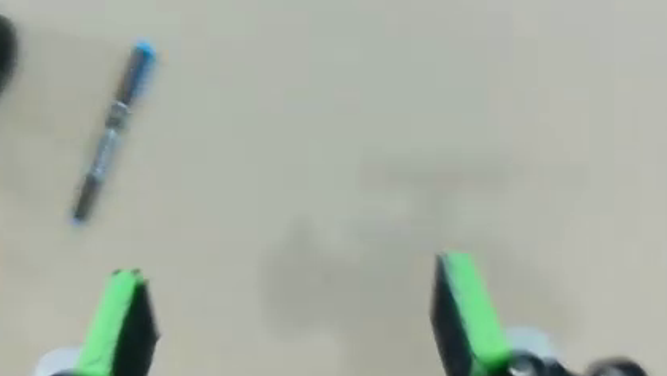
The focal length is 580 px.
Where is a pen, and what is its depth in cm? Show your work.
Pixel: (144, 58)
Endpoints: (74, 222), (147, 44)
Size in pixels = √((147 − 74)² + (222 − 44)²) = 192 px
Real size ≈ 13.4 cm
Depth = focal length × real size / size in pixels = 580 × 13.4 / 192 = 40.5 cm
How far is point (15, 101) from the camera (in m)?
0.406
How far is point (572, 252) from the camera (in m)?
0.339
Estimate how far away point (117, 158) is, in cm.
38.8
